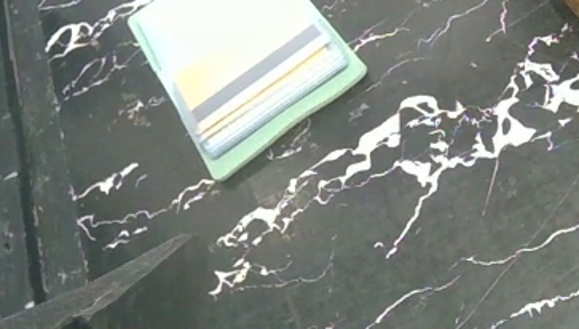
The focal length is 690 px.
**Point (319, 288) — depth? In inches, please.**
13.5 inches.

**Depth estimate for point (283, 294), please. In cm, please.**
35.0 centimetres.

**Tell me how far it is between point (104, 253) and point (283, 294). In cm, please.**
11.7 centimetres.

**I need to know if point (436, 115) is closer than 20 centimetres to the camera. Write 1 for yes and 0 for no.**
0

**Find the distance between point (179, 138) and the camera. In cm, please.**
42.6 centimetres.

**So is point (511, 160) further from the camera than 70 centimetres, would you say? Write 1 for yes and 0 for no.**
0

